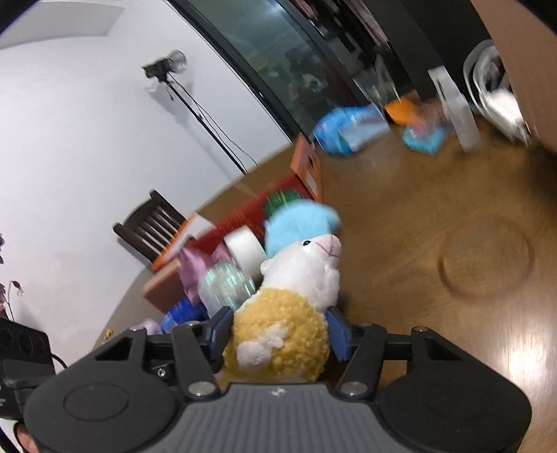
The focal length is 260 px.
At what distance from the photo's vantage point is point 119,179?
1131 mm

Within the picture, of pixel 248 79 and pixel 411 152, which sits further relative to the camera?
pixel 248 79

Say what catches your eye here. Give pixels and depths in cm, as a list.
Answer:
- tabletop (435, 209): 20.3 cm
- yellow-and-white plush toy (289, 314): 13.7 cm

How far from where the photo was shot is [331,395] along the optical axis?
5.2 cm

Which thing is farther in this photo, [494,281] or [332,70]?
[332,70]

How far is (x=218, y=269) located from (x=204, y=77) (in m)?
1.922

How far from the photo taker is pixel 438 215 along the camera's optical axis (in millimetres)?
196

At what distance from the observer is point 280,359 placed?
0.413 ft

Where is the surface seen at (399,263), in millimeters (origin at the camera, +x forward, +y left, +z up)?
(192, -96, -9)

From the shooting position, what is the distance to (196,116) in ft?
5.215

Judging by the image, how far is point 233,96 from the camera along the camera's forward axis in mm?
1658

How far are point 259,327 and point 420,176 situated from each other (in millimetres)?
243

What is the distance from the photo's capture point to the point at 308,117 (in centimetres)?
186.6

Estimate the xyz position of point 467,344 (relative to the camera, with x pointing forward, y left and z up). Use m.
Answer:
(0.111, -0.106, -0.052)

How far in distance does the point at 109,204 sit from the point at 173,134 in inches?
36.10

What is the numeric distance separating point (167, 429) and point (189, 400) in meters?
0.013

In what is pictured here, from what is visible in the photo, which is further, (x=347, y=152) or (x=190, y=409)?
(x=347, y=152)

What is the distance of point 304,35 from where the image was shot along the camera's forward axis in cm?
140.8
